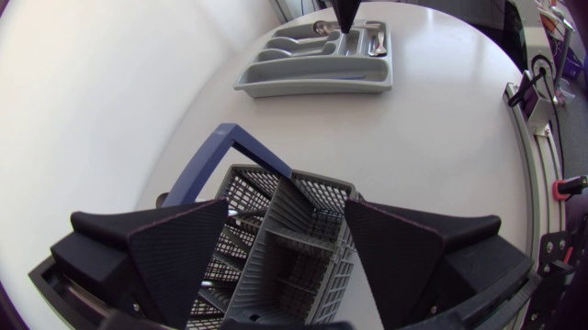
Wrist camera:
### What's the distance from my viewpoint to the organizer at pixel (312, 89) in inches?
Close to 16.1 inches.

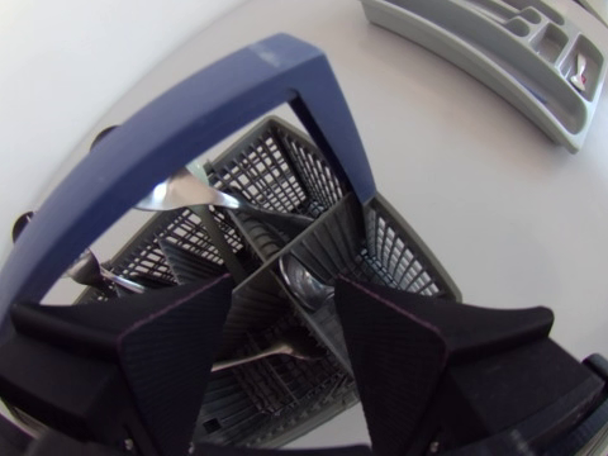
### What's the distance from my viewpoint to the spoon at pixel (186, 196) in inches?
Close to 5.8 inches.

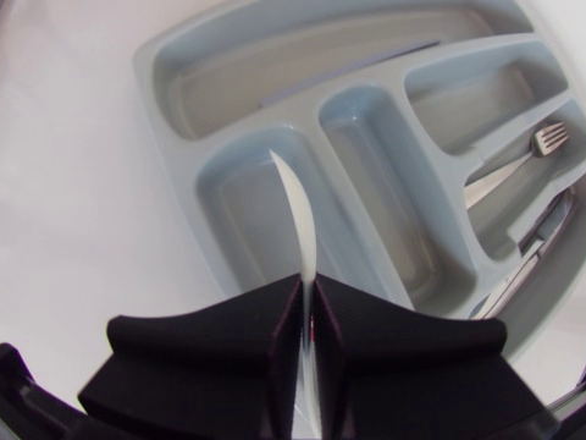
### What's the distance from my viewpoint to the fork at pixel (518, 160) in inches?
Close to 7.0 inches.

